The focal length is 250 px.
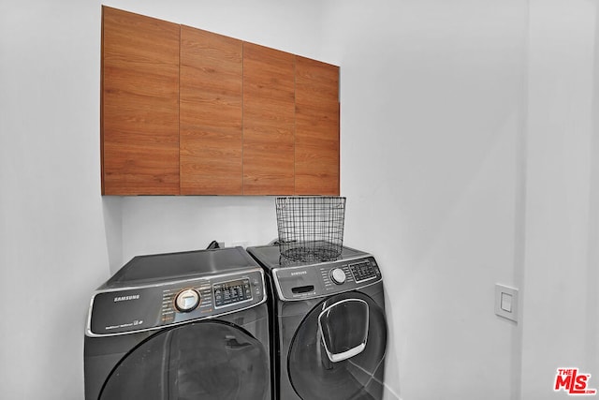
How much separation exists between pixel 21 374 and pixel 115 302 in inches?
13.4

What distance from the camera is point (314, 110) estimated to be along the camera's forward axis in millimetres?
1846

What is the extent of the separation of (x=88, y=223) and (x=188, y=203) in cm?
66

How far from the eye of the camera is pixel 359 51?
1.73m

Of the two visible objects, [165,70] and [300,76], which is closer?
[165,70]

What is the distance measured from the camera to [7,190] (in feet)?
2.72

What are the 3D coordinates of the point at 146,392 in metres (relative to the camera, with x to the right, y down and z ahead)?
(-0.56, 0.71, 0.93)

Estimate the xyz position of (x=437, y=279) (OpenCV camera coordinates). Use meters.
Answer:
(0.65, 0.37, 1.19)

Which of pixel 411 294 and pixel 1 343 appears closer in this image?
pixel 1 343

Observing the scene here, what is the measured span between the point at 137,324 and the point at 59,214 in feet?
1.74

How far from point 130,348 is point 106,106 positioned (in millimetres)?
1117

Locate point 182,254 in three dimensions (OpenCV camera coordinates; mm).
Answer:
(-677, 313, 1458)

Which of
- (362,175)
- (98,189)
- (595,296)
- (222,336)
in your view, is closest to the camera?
(595,296)

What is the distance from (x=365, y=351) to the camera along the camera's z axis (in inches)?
53.4

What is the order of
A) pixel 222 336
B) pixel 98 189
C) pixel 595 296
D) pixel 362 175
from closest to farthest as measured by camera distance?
pixel 595 296 → pixel 222 336 → pixel 98 189 → pixel 362 175

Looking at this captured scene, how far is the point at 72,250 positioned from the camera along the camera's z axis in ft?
3.42

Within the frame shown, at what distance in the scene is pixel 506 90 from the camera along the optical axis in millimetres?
926

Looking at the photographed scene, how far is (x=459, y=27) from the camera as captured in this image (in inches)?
43.3

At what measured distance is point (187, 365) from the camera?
0.99 metres

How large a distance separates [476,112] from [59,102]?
1.67 meters

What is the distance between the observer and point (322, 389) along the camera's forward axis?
4.14 ft

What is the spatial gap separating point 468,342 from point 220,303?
104 centimetres
